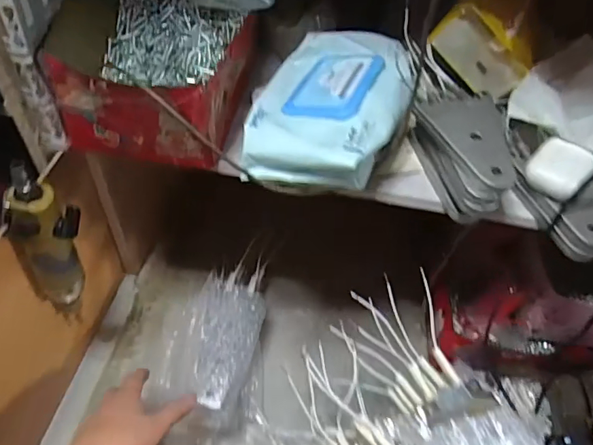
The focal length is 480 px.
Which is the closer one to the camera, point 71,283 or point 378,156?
point 378,156

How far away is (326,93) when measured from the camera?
0.386 metres

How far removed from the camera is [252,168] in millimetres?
366

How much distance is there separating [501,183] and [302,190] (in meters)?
0.150

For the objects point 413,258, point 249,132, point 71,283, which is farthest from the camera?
point 413,258

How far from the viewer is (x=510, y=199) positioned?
42.0 cm

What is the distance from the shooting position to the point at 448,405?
1.285 ft

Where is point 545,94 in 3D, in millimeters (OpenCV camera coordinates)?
(224, -114, 432)

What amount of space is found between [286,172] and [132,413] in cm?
25.0

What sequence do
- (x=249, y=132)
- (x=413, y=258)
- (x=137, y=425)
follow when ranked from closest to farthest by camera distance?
1. (x=249, y=132)
2. (x=137, y=425)
3. (x=413, y=258)

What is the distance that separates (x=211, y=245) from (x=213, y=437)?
0.287 metres

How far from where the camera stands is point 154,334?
0.646 metres

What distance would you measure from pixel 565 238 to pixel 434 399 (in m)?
0.167

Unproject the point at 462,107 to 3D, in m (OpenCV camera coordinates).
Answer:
(0.137, -0.095, 0.398)

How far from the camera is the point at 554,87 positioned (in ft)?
1.476

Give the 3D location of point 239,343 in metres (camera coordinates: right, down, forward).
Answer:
(-0.067, 0.141, 0.559)

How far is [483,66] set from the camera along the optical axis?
44.3 centimetres

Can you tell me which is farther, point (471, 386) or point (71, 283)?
point (71, 283)

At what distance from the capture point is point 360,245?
0.672 meters

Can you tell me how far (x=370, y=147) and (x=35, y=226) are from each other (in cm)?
28.3

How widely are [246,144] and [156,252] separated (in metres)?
0.409

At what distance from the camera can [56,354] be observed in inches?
21.07
